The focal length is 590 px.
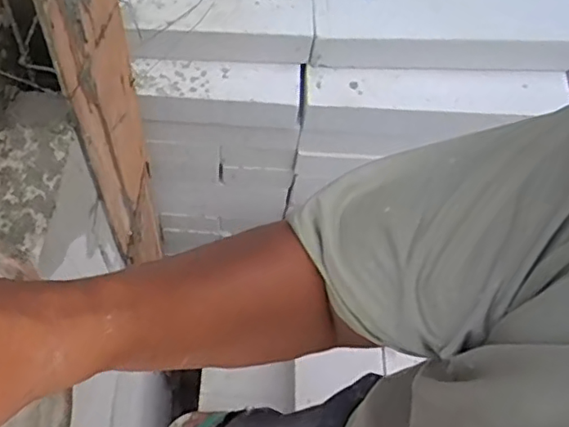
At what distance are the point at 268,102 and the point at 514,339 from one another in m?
1.108

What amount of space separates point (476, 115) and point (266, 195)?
1.921ft

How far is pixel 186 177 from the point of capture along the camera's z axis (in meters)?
1.620

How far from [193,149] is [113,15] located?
67.6cm

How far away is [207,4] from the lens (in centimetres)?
130.7

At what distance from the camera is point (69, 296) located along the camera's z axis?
26.6 cm

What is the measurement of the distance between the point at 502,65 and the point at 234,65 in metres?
0.612

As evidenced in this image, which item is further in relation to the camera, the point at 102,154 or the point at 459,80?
the point at 459,80

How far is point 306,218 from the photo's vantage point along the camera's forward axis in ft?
1.224

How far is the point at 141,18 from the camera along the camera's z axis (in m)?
1.299

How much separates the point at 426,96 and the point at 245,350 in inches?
43.17

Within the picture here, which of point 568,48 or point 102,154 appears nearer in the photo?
point 102,154

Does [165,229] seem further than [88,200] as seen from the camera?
Yes

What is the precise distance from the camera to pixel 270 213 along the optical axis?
68.76 inches

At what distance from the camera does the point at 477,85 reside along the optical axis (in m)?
1.410

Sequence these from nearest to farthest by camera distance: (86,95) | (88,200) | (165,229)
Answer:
(86,95), (88,200), (165,229)

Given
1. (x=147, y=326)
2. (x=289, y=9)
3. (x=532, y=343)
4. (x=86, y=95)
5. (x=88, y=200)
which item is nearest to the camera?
(x=532, y=343)

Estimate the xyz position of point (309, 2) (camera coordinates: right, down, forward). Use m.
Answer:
(0.056, -0.482, 1.339)

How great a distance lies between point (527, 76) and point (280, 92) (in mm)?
573

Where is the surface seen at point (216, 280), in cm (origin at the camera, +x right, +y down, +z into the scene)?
(-3.9, 3.8, 33.3)

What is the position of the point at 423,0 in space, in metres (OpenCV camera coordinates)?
(0.318, -0.492, 1.385)

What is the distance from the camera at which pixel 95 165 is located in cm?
86.5

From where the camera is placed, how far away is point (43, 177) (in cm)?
71.3
